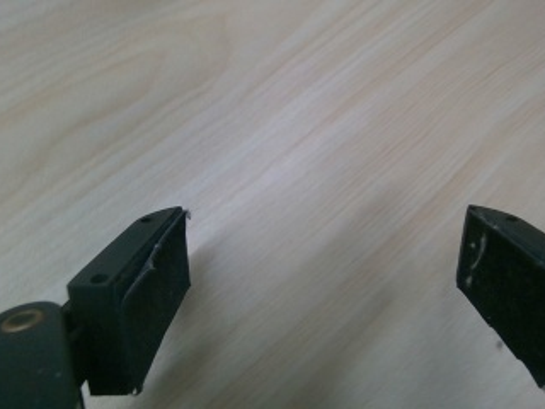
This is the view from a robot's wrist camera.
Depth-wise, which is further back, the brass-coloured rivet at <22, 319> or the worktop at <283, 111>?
worktop
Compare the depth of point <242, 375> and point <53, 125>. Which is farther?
point <53, 125>
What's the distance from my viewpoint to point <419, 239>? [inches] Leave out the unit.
5.0
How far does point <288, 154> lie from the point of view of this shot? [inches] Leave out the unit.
5.3
